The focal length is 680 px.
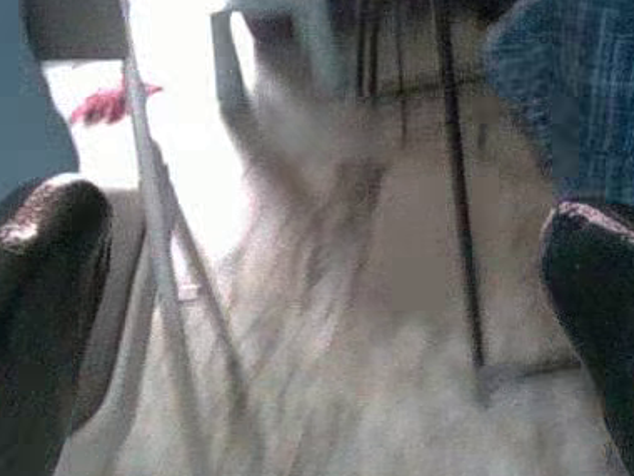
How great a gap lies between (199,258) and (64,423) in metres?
0.735

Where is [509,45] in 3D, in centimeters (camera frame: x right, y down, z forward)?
(13.6, -13.6, 47.9)

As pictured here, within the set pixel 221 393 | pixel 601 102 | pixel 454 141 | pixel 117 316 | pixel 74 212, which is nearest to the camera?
pixel 74 212

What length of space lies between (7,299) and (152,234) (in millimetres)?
593

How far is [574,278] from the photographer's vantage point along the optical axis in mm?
97

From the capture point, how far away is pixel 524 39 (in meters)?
0.463

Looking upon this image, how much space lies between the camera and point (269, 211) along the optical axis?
1.268 metres

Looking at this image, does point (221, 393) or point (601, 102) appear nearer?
point (601, 102)

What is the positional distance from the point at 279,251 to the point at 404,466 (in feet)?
1.445

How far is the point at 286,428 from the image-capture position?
93.1 centimetres

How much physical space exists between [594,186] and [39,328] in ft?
1.302

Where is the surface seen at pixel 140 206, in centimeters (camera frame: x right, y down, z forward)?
(-18.3, -3.3, 70.7)

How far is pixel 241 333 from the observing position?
1061mm

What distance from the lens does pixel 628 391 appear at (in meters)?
0.085

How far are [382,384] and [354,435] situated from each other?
84mm

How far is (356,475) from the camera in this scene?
0.874m

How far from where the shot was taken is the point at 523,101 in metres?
0.489

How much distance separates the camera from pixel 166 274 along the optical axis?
0.649 meters

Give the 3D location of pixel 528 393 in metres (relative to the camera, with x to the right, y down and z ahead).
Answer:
(0.275, 0.201, 0.928)

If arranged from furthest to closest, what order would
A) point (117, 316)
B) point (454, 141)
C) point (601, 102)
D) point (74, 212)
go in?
point (454, 141)
point (117, 316)
point (601, 102)
point (74, 212)

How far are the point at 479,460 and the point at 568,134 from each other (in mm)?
551

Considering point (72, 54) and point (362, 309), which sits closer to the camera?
point (72, 54)
